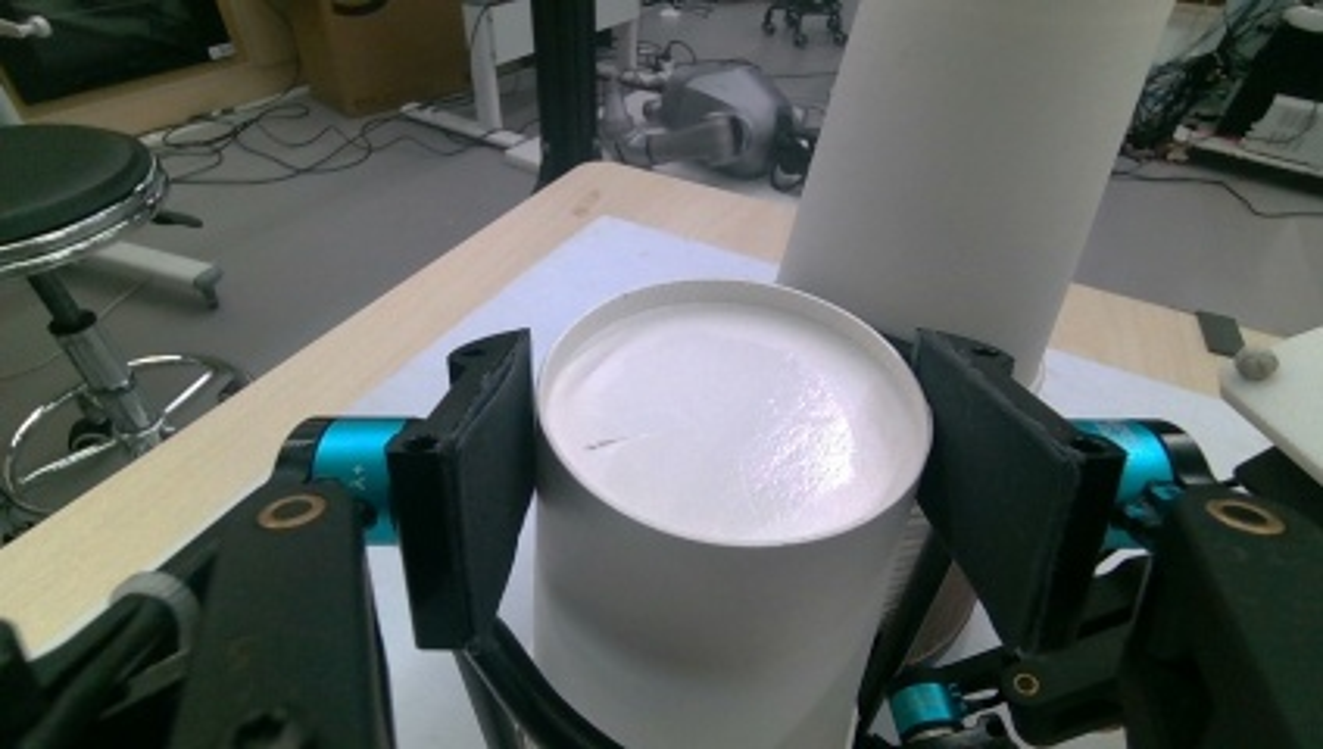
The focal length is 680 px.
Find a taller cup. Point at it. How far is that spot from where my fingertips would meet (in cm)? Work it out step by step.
Where the fingertips would meet: pixel (723, 411), depth ≈ 11.2 cm
Taller cup: pixel (965, 154), depth ≈ 12.7 cm
Forward = object depth − fingertip depth = 12.7 − 11.2 = 1.5 cm
Right of the fingertips ≈ 4.7 cm
Down from the fingertips ≈ -4.8 cm
Total distance = √(forward² + right² + down²) = √(1.5² + 4.7² + (-4.8)²) = 6.9 cm
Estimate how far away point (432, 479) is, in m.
0.070
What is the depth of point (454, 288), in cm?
40.3
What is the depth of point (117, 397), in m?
0.912
